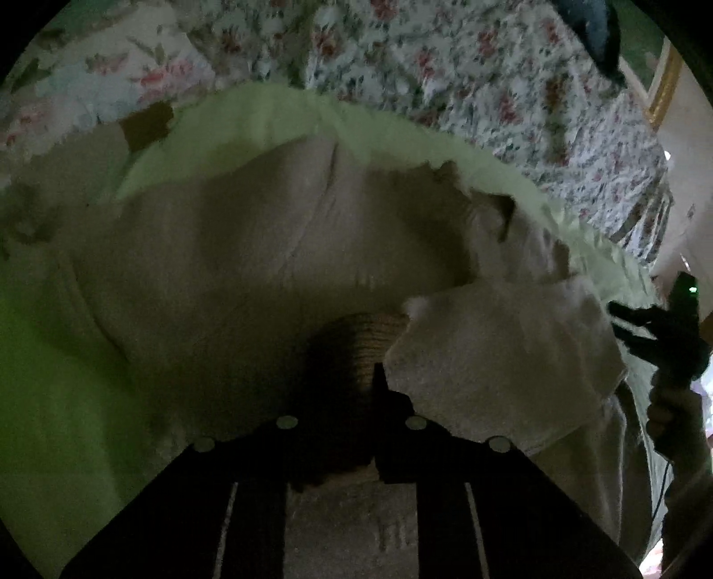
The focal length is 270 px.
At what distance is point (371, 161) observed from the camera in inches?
9.93

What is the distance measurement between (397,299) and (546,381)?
12.4cm

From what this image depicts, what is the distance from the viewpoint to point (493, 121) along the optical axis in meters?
0.32

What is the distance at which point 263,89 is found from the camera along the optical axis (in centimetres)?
26.4

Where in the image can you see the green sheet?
(49, 392)

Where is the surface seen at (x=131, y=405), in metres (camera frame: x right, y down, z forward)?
(-0.116, 0.056, 0.099)

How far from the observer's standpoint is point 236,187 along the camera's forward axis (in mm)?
170

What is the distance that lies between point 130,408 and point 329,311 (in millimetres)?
126

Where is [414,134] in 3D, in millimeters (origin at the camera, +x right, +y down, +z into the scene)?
(81, -220, 316)

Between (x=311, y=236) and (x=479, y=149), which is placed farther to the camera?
(x=479, y=149)

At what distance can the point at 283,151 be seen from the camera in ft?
0.57

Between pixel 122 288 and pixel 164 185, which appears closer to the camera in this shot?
pixel 122 288

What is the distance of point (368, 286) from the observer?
169 millimetres

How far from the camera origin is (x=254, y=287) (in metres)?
0.15

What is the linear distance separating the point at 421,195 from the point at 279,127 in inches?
6.29

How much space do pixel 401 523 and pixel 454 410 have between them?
0.07 m

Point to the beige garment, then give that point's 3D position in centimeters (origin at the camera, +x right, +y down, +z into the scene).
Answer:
(250,258), at (-6.1, -2.3, 15.1)

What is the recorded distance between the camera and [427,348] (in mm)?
144

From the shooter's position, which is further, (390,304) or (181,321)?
(390,304)
